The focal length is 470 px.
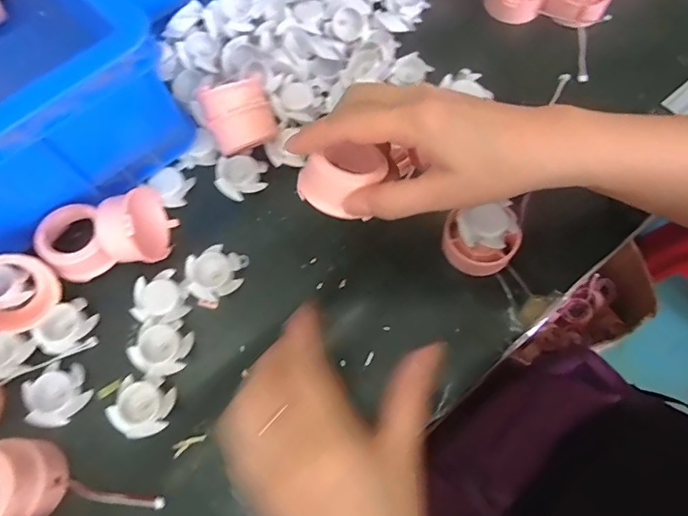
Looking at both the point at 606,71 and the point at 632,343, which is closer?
the point at 606,71

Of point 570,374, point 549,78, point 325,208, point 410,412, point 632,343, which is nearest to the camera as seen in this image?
point 410,412

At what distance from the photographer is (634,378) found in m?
1.03

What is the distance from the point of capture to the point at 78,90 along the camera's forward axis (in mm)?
302

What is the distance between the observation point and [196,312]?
35.5 centimetres

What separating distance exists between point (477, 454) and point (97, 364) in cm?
30.9

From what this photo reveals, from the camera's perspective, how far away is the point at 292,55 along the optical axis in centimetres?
39.5

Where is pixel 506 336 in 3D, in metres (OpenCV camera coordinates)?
(0.117, 0.057, 0.336)

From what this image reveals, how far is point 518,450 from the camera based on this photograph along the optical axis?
39.7 centimetres

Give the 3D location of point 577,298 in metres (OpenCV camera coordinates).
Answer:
(0.447, 0.078, 0.889)

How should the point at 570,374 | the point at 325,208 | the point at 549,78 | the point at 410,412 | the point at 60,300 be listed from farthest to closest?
the point at 570,374 > the point at 549,78 > the point at 60,300 > the point at 325,208 > the point at 410,412

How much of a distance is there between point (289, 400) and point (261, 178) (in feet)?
0.69

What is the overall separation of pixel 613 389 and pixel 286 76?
0.42 meters

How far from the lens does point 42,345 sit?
34.4cm

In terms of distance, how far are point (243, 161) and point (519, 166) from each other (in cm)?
22.5

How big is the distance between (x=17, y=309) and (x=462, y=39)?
0.42m

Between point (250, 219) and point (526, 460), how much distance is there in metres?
0.30

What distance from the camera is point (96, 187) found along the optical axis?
370mm

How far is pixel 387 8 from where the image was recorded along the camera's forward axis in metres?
0.44

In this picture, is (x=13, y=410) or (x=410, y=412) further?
(x=13, y=410)

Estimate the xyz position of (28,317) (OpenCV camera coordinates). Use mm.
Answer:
(-224, 42, 345)

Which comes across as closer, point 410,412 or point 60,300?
point 410,412

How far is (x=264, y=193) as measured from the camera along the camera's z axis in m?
0.39
